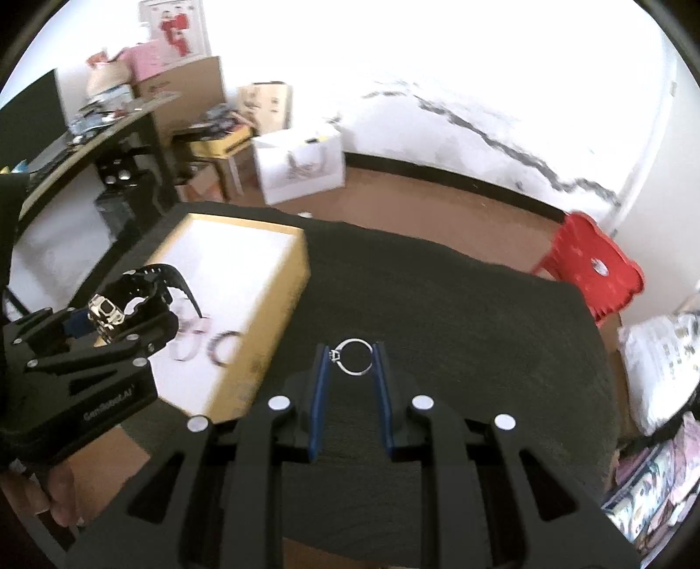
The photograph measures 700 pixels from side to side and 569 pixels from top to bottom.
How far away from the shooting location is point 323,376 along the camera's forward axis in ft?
0.316

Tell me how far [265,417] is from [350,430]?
0.969ft

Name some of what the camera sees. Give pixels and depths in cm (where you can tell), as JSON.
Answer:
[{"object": "tray", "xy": [245, 272], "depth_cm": 46.6}, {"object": "black cloth", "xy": [438, 298], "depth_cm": 45.9}, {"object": "silver ring", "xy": [355, 357]}]

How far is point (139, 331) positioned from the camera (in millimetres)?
121

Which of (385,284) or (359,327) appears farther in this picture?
(385,284)

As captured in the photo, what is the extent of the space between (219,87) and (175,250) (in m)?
1.623

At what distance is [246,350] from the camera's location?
1.037 ft

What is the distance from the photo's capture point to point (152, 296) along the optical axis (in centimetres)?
13.8

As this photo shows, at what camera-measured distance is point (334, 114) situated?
137.6 cm

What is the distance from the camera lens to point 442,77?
103.1 centimetres

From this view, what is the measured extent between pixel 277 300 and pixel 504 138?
4.972ft

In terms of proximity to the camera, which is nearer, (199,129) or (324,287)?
(324,287)

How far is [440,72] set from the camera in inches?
39.86

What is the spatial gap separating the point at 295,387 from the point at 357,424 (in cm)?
28.2

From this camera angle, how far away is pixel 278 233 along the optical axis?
1.364 ft

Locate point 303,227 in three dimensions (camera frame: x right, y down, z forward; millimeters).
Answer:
(-105, -130, 572)

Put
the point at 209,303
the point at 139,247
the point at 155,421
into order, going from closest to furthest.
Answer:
the point at 155,421
the point at 209,303
the point at 139,247

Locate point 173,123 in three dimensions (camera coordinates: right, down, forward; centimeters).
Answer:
(-103.9, -95.0, 108.6)
